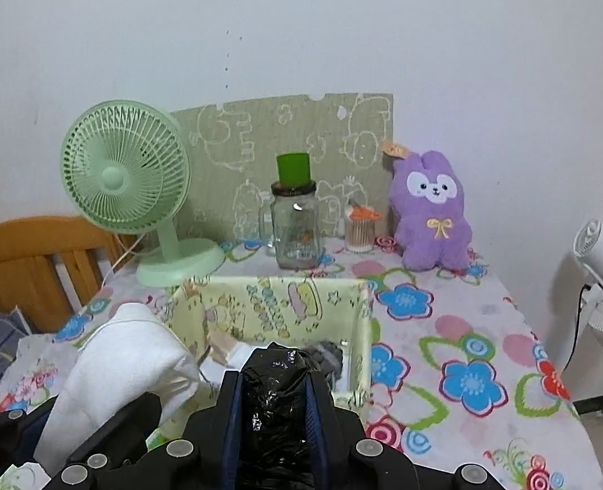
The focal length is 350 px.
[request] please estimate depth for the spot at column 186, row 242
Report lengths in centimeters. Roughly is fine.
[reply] The depth is 67 cm.
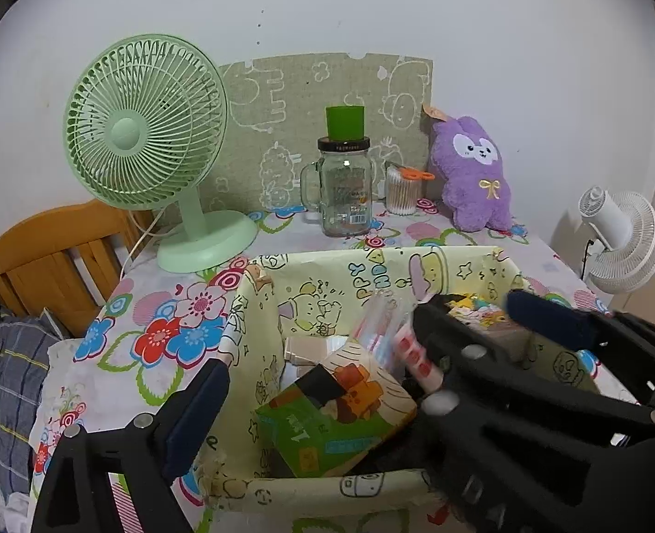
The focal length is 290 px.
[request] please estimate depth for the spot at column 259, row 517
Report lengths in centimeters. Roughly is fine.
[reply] The depth is 13 cm.
